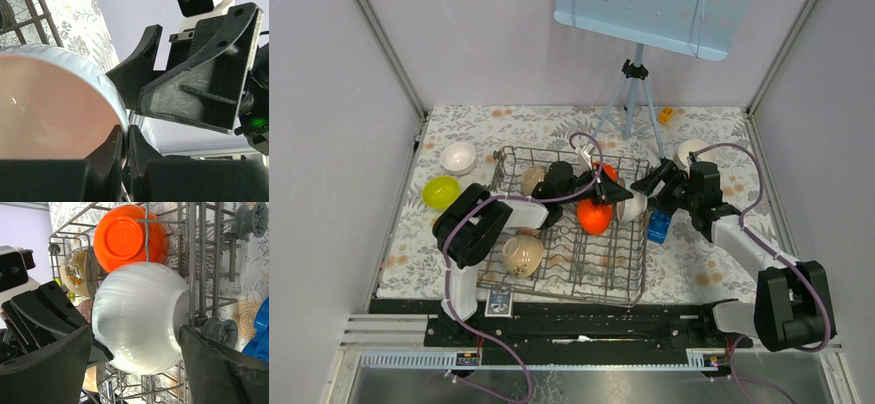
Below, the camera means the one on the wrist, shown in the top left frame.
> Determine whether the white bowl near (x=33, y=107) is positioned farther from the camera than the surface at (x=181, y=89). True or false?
true
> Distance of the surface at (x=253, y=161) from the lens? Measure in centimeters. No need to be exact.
about 4cm
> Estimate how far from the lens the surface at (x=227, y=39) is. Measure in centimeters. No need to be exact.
about 15cm
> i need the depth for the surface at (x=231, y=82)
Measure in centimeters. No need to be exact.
about 16cm
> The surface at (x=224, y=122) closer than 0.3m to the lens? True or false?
true
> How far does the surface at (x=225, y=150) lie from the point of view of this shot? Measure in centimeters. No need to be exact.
about 81cm
